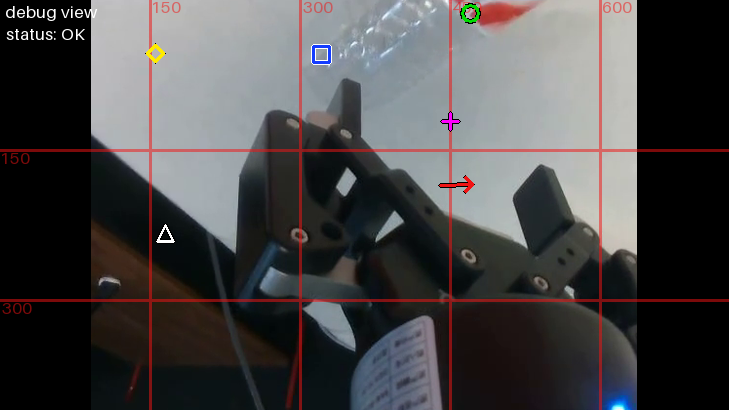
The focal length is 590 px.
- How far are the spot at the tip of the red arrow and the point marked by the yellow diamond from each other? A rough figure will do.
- 11 inches
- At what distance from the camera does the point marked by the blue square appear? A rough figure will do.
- 16 inches
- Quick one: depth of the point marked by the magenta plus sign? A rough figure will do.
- 18 inches
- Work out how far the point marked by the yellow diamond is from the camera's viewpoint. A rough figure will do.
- 17 inches
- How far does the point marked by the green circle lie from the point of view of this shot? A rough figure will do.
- 12 inches
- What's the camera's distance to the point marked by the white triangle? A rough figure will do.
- 34 inches
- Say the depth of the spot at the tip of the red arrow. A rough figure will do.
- 20 inches
